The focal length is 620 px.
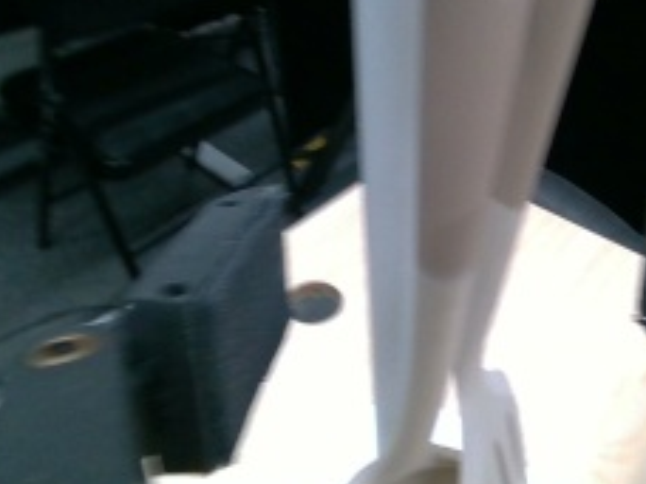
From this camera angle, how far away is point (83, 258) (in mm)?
1583

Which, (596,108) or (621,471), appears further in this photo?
(596,108)

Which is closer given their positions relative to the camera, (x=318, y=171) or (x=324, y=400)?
(x=324, y=400)

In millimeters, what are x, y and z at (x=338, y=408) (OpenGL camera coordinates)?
(13, -124, -464)

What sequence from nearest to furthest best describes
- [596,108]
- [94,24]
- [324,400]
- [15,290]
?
[324,400]
[94,24]
[596,108]
[15,290]

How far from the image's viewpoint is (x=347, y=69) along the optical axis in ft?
5.548

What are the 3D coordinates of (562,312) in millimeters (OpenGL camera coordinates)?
(211, -63, -520)

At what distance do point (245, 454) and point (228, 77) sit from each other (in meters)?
1.002

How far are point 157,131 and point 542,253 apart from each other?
82.7 centimetres

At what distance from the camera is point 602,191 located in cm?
145.9

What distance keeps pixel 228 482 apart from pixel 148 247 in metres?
1.242

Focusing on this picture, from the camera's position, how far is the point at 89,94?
125.6 cm

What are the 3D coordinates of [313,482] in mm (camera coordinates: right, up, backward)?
(-5, -160, -417)

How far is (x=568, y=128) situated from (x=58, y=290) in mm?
1254

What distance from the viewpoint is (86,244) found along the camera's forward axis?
1623 millimetres

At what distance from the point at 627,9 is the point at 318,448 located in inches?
44.93

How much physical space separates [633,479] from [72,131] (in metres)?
1.060

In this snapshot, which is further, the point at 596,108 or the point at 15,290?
the point at 15,290

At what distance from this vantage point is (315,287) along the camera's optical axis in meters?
0.567

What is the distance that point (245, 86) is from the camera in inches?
51.56

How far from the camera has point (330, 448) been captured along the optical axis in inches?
17.27

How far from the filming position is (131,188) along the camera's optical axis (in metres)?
1.797

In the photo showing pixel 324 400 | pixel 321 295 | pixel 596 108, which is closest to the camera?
pixel 324 400
